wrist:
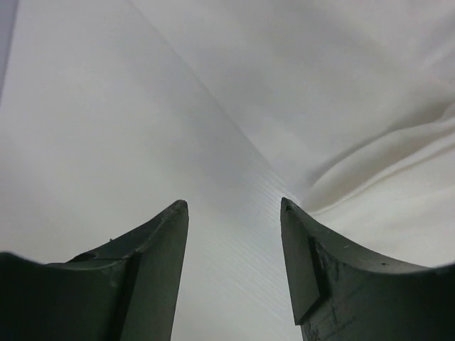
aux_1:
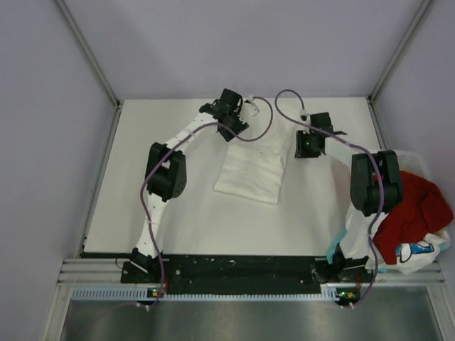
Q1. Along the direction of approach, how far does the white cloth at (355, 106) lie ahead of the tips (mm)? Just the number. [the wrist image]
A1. 56

